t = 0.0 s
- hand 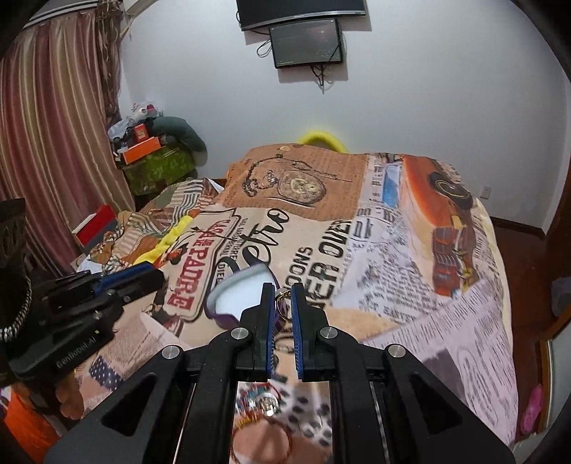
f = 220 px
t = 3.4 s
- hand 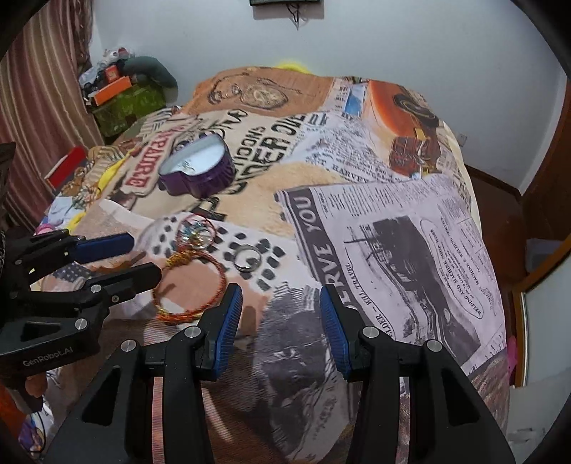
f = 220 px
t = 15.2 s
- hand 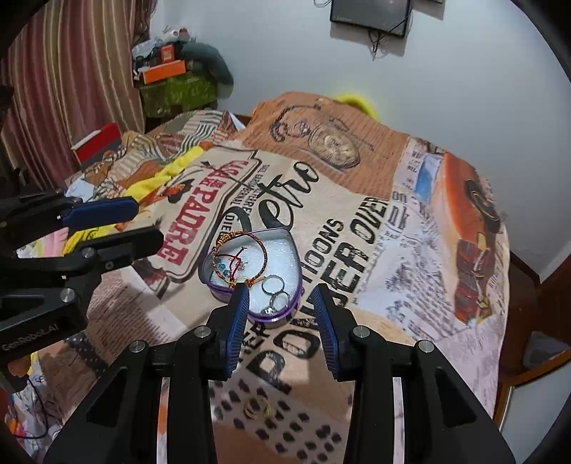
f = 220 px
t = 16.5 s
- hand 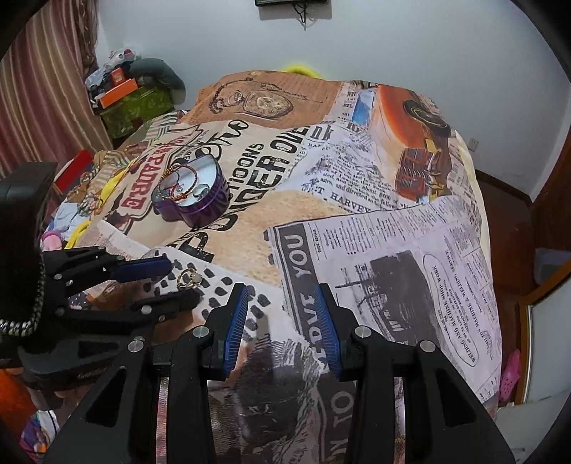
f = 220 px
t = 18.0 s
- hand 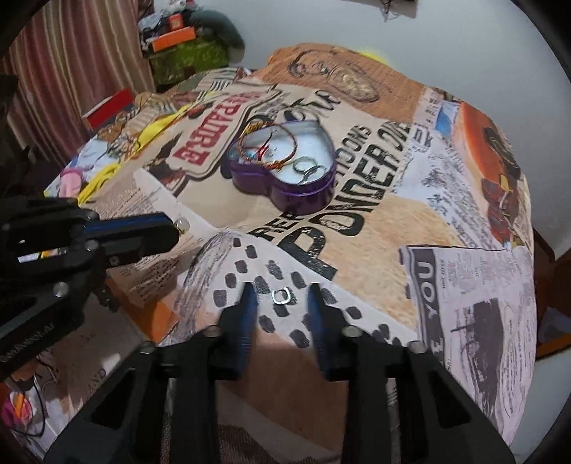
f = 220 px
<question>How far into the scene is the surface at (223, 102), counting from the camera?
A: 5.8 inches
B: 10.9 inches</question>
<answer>B: 10.9 inches</answer>
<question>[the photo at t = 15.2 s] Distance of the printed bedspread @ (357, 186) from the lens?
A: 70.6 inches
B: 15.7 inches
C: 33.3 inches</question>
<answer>B: 15.7 inches</answer>
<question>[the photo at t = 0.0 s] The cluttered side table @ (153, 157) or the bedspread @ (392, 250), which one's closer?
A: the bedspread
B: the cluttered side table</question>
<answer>A: the bedspread</answer>
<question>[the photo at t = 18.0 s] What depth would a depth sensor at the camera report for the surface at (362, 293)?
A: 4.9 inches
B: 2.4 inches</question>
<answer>A: 4.9 inches</answer>
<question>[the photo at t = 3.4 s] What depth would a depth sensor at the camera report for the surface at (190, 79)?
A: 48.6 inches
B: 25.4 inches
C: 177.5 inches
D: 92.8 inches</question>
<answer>A: 48.6 inches</answer>
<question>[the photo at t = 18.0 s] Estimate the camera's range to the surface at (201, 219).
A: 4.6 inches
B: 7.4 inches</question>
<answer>B: 7.4 inches</answer>
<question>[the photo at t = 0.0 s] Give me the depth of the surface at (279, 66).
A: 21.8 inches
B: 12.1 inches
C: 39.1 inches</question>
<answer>C: 39.1 inches</answer>
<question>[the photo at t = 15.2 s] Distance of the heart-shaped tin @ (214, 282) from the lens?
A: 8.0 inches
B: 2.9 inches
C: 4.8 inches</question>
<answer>A: 8.0 inches</answer>
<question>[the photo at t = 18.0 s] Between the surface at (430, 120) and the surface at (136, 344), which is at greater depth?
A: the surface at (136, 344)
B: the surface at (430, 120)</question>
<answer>B: the surface at (430, 120)</answer>
